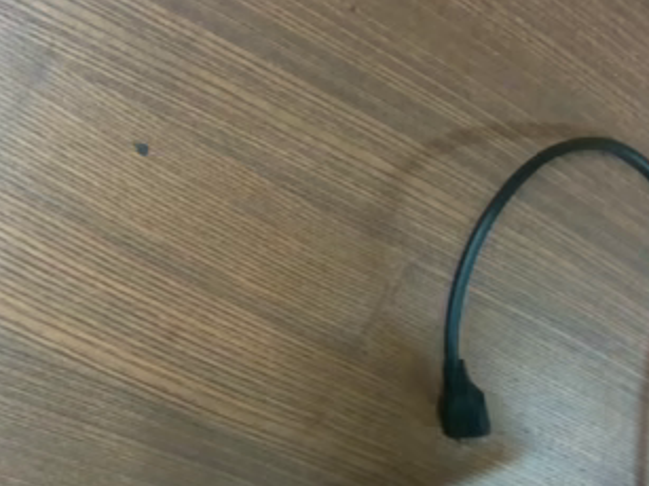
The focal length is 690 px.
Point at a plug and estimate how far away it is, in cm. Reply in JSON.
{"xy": [466, 425], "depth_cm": 32.2}
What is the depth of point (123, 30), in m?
0.251
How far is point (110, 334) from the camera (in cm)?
27.3
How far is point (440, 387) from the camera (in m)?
0.317
